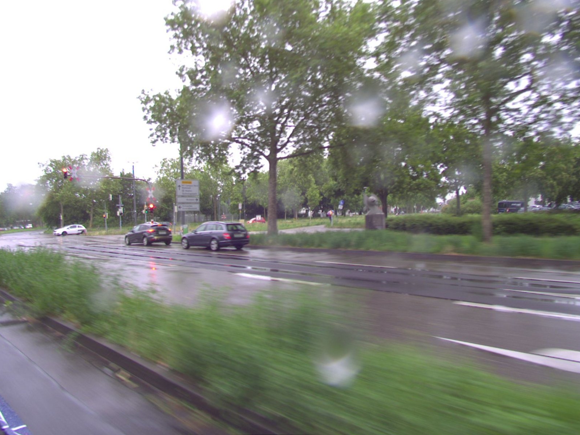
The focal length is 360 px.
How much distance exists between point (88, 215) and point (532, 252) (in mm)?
81511

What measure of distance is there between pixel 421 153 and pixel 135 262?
16454mm

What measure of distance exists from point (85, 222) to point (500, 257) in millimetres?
82941

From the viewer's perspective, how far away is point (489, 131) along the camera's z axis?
17.2 metres

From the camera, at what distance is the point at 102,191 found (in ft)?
203

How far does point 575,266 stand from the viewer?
1108 centimetres

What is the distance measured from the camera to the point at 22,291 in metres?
7.95

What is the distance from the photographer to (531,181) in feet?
131

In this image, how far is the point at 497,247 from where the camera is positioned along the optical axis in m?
14.8

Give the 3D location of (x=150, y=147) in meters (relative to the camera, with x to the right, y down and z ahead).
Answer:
(-8.70, -4.26, 22.27)

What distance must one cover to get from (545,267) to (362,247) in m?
6.85

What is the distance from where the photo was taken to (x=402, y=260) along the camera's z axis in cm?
1432

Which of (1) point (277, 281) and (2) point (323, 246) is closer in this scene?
(2) point (323, 246)

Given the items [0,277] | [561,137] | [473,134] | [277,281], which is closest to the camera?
[0,277]

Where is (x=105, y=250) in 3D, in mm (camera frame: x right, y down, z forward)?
(-13360, 2314, 25782)

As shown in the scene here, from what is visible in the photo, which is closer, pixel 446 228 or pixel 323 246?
pixel 323 246

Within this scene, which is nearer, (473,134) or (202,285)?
(473,134)

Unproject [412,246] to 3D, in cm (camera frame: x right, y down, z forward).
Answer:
(518, 120, 1560)

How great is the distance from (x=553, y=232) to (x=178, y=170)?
61.1 meters

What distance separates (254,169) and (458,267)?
1407 cm

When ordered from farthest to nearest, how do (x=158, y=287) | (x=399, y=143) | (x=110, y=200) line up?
(x=110, y=200), (x=158, y=287), (x=399, y=143)

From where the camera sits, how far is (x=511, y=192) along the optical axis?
137 feet

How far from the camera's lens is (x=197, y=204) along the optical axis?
30.6 meters
